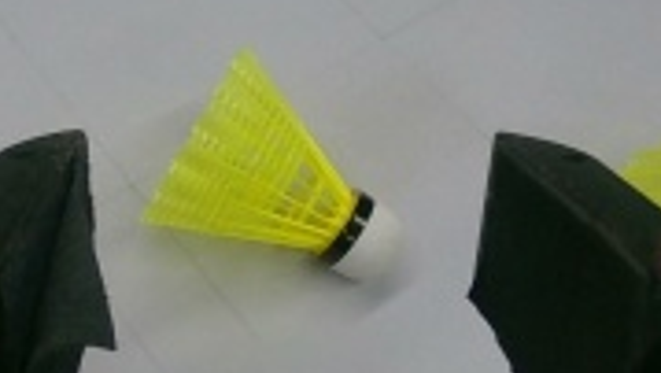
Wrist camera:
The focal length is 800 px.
**Can you tell how far pixel (467,42) is from the camera?
A: 0.626 m
B: 0.338 m**
B

**I want to know how far pixel (382,24) is from pixel (467,42).
A: 0.075 m
B: 0.035 m
C: 0.008 m
D: 0.017 m**
B

**Please report the distance between the lens and pixel (481,90).
A: 0.326 m
B: 0.500 m**
A

**How far from the camera would you say pixel (156,230) is?
A: 0.159 m
B: 0.271 m**
B

**Distance of pixel (382,64) from the lens?
A: 0.325 m
B: 0.688 m**
A

**Tell me the distance from the viewpoint to pixel (467,168).
A: 0.306 m
B: 0.452 m**
A

**Pixel (297,64) is how far from the camera?
A: 0.154 m
B: 0.318 m
C: 0.658 m**
B

